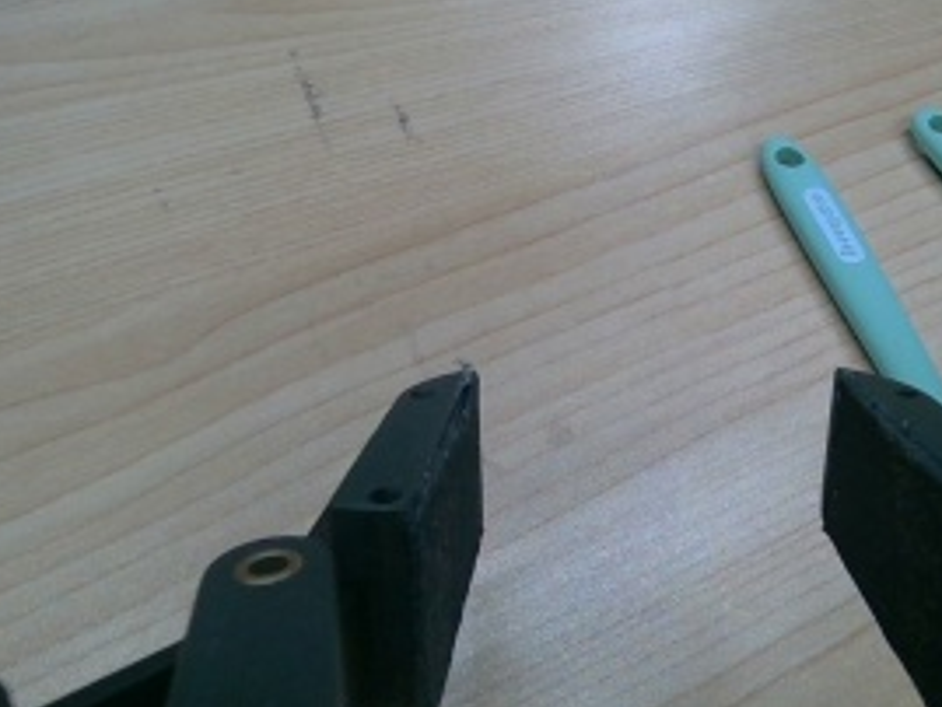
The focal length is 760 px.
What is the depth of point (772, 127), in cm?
21.2
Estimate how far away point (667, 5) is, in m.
0.235
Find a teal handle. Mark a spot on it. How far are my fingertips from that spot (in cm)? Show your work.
Where the fingertips would meet: at (640, 435), depth ≈ 11.4 cm
Teal handle: at (814, 208), depth ≈ 18.7 cm
Ahead = object depth - fingertip depth = 18.7 - 11.4 = 7.3 cm
Right of the fingertips ≈ 4.9 cm
Down from the fingertips ≈ -5.1 cm
Total distance = sqrt(ahead^2 + right^2 + down^2) = sqrt(7.3^2 + 4.9^2 + (-5.1)^2) = 10.2 cm
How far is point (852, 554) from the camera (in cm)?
9.3
